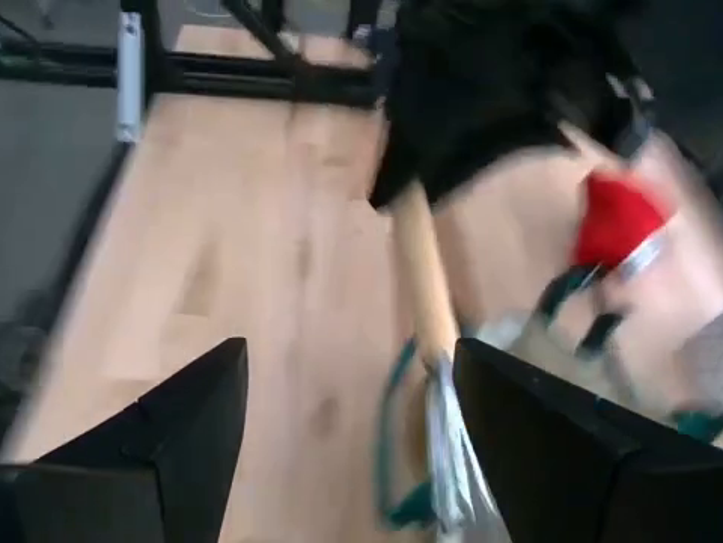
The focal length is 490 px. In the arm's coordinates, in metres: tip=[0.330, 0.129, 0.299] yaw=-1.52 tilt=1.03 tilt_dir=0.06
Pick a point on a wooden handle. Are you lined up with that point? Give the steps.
Wooden handle: pixel (416, 242)
Where the gripper would land, going straight down: below the image
Error right in the image ~ 0.035 m
Error up in the image ~ 0.094 m
Image right, in the arm's axes = (cos(yaw), sin(yaw)) = (cos(-1.52), sin(-1.52)) = (0.051, -0.999)
Image up, in the arm's axes = (-sin(yaw), cos(yaw)) = (0.999, 0.051)
Move = error right * image right + error up * image up = 0.035 * (0.051, -0.999) + 0.094 * (0.999, 0.051) = (0.096, -0.030) m
Target = tip + move = (0.330, 0.129) + (0.096, -0.030) = (0.426, 0.099) m
Distance to move = sqrt(0.096**2 + (-0.030)**2) = 0.101 m
Lined up (within 0.02 m)? 0.101 >= 0.02, so no
